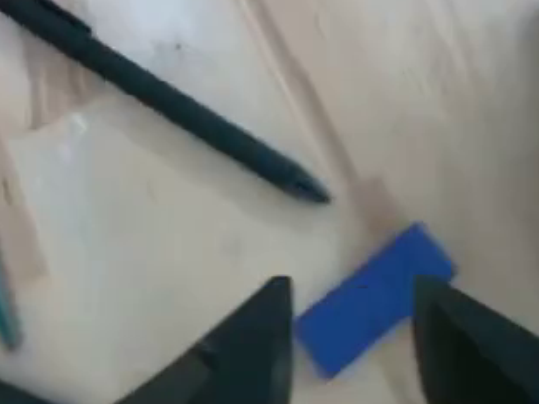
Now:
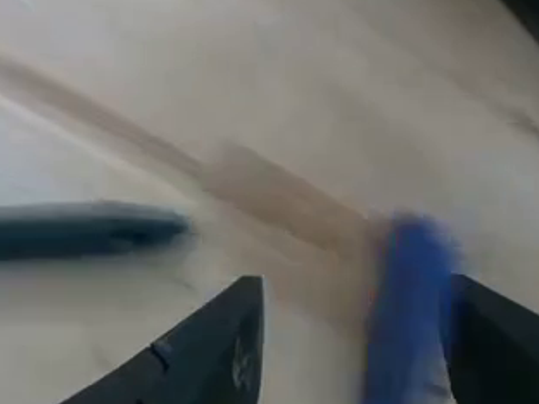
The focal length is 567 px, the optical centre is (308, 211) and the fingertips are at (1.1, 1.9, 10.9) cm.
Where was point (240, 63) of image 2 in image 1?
[413, 138]
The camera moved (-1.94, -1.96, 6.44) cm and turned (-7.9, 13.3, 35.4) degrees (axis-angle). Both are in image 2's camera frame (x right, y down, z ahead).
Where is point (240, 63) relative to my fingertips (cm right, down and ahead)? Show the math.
Same point in image 1: (413, 138)
Lens distortion: small
With the camera's turn undone = (413, 138) rotated by (7.9, -13.3, -35.4) degrees = (202, 53)
Shift in x = 202 − 240 = -38 px
Pixels from centre = 202 − 308 = -106 px
Depth = (focal length × move right − pixels from centre × move ahead) ÷ shift = (567 × (-1.94) − (-106) × 6.44) ÷ (-38) = (-1099.98 − (-682.64)) ÷ (-38) = -417.34 ÷ (-38) = 11.0 cm
Right of the camera = (x − centre x) × depth ÷ focal length = (240 − 308) × 11.0 ÷ 567 = -1.3 cm
Down from the camera = (y − centre y) × depth ÷ focal length = (63 − 211) × 11.0 ÷ 567 = -2.9 cm
From the fingertips = (right, down, depth) − fingertips = (-1.3, -2.9, 11.0) − (1.1, 1.9, 10.9) = (-2.4, -4.8, 0.1) cm
If I closed now, would that point be between the fingertips? no
